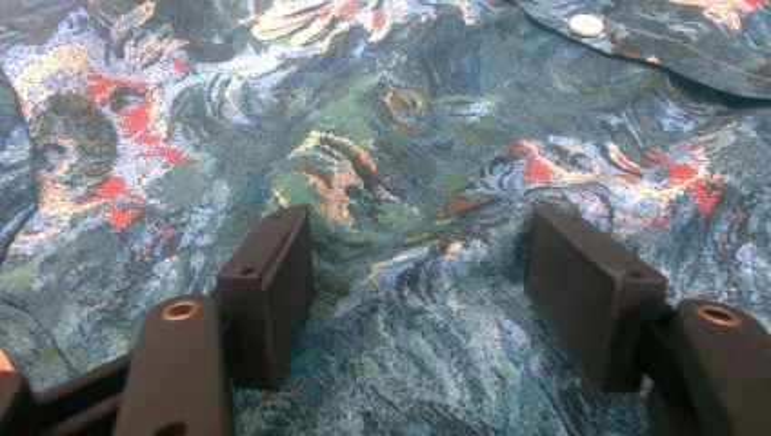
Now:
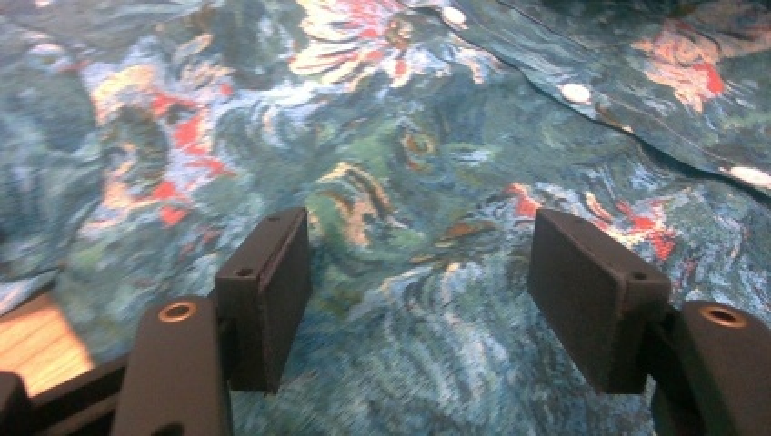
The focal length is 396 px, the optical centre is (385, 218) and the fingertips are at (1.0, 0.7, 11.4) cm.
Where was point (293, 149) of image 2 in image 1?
[261, 125]
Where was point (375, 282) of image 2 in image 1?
[363, 269]
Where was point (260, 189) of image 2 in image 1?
[226, 175]
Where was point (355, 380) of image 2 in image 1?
[347, 387]
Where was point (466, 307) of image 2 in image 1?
[470, 291]
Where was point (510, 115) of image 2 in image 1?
[511, 58]
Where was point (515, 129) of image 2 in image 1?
[518, 74]
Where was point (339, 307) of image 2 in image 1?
[323, 302]
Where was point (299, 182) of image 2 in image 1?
[268, 161]
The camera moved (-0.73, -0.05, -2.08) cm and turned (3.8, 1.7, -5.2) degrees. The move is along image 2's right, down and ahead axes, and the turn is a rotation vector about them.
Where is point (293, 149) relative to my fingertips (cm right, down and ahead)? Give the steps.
Match in image 1: (261, 125)
Lens distortion: small
Corrected for the turn = (261, 125) rotated by (-3.8, -1.7, 5.2) degrees = (258, 140)
Shift in x = 258 - 293 = -35 px
Pixels from centre = 258 - 385 = -127 px
Depth = (focal length × move right - pixels from centre × move ahead) / shift = (396 × (-0.73) - (-127) × (-2.08)) / (-35) = (-289.08 - 264.16) / (-35) = -553.24 / (-35) = 15.8 cm
Right of the camera = (x - centre x) × depth / focal length = (293 - 385) × 15.8 / 396 = -3.7 cm
Down from the camera = (y - centre y) × depth / focal length = (149 - 218) × 15.8 / 396 = -2.8 cm
Offset = (right, down, depth) - fingertips = (-3.7, -2.8, 15.8) - (1.0, 0.7, 11.4) = (-4.7, -3.5, 4.4) cm
If I closed now, would that point be between the fingertips? no
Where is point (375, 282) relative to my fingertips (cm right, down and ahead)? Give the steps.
Match in image 1: (363, 269)
Lens distortion: small
Corrected for the turn = (363, 269) rotated by (-3.8, -1.7, 5.2) degrees = (345, 293)
Shift in x = 345 - 375 = -30 px
Pixels from centre = 345 - 385 = -40 px
Depth = (focal length × move right - pixels from centre × move ahead) / shift = (396 × (-0.73) - (-40) × (-2.08)) / (-30) = (-289.08 - 83.2) / (-30) = -372.28 / (-30) = 12.4 cm
Right of the camera = (x - centre x) × depth / focal length = (375 - 385) × 12.4 / 396 = -0.3 cm
Down from the camera = (y - centre y) × depth / focal length = (282 - 218) × 12.4 / 396 = 2.0 cm
Offset = (right, down, depth) - fingertips = (-0.3, 2.0, 12.4) - (1.0, 0.7, 11.4) = (-1.3, 1.3, 1.0) cm
If I closed now, would that point be between the fingertips? maybe
